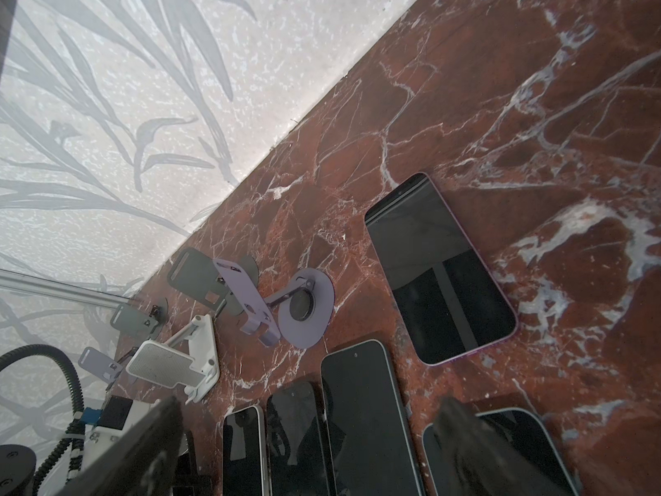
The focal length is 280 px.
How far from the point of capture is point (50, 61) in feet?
1.180

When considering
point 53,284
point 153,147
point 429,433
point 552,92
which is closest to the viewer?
point 429,433

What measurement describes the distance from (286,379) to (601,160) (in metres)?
0.310

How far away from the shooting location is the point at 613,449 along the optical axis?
0.500 ft

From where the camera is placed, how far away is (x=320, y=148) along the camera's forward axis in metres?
0.396

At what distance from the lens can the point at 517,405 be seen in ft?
0.589

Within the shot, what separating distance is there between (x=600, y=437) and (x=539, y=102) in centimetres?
21.1

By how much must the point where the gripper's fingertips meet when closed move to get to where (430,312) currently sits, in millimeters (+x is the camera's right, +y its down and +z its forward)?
(84, -5, 128)

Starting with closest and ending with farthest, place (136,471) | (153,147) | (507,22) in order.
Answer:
(136,471)
(507,22)
(153,147)

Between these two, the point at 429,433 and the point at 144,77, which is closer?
the point at 429,433

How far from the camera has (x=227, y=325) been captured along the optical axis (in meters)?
0.404

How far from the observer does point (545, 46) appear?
0.796ft

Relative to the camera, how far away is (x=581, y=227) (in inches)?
7.47

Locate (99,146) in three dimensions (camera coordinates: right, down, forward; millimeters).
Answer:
(-414, -169, 465)

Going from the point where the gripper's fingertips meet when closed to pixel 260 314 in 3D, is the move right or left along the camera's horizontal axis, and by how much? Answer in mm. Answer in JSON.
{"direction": "left", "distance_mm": 62}

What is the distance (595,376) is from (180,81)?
1.803 ft

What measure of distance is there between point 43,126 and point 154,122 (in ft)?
0.568

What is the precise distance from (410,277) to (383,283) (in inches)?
1.21

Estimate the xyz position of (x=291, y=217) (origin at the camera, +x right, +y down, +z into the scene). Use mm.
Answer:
(-56, -40, 388)

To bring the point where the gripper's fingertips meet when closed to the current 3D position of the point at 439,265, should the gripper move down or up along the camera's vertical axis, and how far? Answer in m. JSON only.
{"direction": "up", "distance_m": 0.038}

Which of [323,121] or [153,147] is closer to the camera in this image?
[323,121]

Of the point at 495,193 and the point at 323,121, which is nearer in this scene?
the point at 495,193

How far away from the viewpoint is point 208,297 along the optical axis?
376mm

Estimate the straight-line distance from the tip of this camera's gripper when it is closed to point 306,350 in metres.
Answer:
0.210

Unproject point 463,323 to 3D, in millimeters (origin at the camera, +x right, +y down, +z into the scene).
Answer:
(93, 50, 206)

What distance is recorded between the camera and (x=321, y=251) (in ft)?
1.079

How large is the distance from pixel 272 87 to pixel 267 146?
10.4 cm
